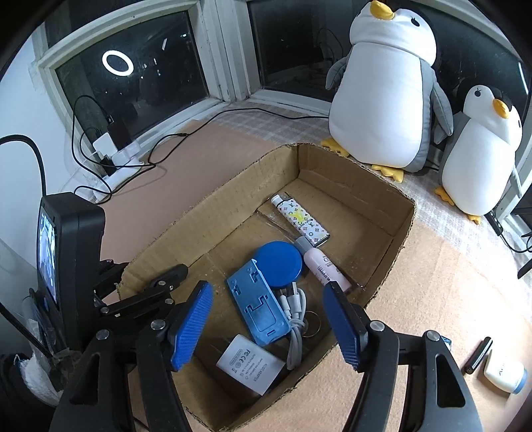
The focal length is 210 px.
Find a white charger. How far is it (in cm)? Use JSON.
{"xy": [251, 364], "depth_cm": 13.7}
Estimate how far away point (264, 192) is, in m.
0.253
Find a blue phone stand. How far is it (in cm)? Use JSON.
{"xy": [257, 307], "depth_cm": 17.5}
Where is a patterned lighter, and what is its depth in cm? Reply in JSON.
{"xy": [301, 221], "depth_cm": 22.2}
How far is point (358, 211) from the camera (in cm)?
23.3
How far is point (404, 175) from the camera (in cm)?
27.6
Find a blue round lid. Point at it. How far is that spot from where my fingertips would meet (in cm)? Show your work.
Where the fingertips would meet: at (268, 287), depth ~ 12.9 cm
Blue round lid: at (280, 263), depth ~ 19.9 cm
Forward = object depth - fingertip depth = 19.9 - 12.9 = 7.0 cm
Right of the fingertips ~ 1.2 cm
Down from the fingertips ~ -0.4 cm
Total distance = sqrt(forward**2 + right**2 + down**2) = sqrt(7.0**2 + 1.2**2 + (-0.4)**2) = 7.1 cm
